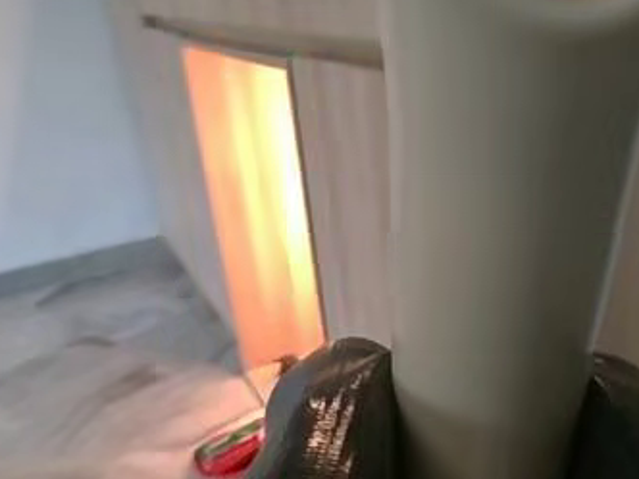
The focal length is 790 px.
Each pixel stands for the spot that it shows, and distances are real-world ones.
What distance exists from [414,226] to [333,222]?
876mm

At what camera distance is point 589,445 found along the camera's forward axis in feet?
0.244

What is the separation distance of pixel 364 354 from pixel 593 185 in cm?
3.2

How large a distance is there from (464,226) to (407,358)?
1.7 cm

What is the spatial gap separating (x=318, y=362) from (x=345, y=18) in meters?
0.740

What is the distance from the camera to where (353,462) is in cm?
6.9

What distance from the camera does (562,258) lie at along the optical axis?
0.067 m

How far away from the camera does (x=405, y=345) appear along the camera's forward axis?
0.250 feet

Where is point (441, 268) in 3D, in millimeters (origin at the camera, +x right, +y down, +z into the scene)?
(11, 3, 70)

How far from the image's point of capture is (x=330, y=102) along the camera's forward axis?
87.2cm

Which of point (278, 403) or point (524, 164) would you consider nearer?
point (524, 164)

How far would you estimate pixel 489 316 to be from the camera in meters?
0.069

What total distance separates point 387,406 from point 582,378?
0.020 m

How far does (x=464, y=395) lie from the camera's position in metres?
0.073

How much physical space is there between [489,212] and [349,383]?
0.99 inches

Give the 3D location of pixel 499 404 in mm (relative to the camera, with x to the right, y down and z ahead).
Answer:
(17, 16, 73)

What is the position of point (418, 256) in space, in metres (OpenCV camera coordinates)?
(0.009, 0.002, 0.071)

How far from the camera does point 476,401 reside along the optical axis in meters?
0.073

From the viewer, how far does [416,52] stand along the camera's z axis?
6.4cm
